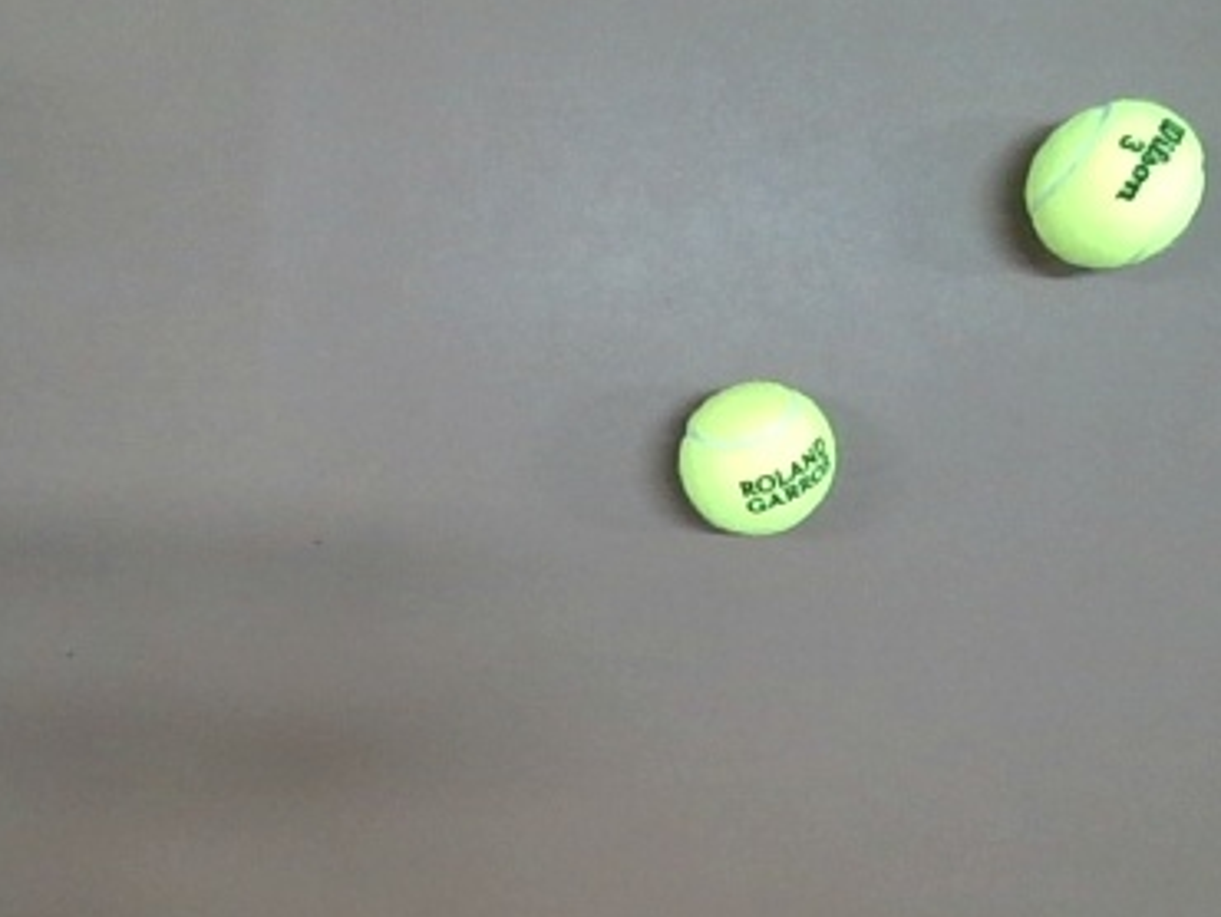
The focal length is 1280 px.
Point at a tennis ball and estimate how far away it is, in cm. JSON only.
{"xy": [1117, 169], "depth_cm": 52.4}
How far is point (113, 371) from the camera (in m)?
0.61
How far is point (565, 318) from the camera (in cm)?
59.9
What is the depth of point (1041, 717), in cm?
62.9
